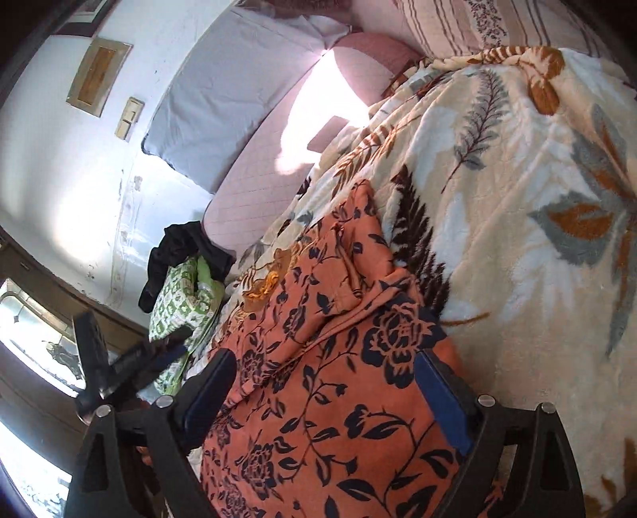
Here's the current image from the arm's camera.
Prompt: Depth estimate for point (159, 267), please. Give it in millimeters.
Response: 705 mm

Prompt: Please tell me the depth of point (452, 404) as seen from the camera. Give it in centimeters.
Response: 7.2 cm

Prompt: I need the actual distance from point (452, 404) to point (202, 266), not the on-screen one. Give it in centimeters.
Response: 74.5 cm

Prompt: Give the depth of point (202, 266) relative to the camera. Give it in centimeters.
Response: 68.4 cm

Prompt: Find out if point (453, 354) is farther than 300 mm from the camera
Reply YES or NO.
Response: NO

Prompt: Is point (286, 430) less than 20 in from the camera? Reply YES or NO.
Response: YES

